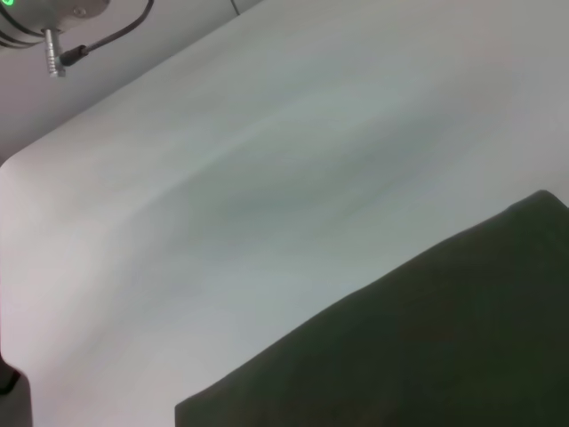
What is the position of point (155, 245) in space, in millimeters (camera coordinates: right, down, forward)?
(-113, 25, 454)

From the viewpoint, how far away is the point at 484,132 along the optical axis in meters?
0.391

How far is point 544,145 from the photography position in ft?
1.179

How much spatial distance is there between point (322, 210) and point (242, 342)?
11.8cm

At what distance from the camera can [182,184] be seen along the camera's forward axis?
509 mm

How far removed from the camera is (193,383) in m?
0.331

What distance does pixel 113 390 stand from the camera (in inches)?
13.95

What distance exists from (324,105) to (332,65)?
0.237ft

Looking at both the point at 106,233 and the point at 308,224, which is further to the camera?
the point at 106,233

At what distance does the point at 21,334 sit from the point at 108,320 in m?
0.087

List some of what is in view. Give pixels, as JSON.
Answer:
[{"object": "shirt", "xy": [427, 338]}]

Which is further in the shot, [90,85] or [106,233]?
[90,85]

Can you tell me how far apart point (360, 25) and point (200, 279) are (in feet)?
1.166

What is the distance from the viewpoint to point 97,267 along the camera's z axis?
466 mm

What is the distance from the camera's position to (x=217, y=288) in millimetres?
385

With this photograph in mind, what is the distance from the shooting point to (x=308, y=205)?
0.411 m

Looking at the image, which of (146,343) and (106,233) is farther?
(106,233)

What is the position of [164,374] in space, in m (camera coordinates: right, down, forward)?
(-0.080, 0.101, 0.346)
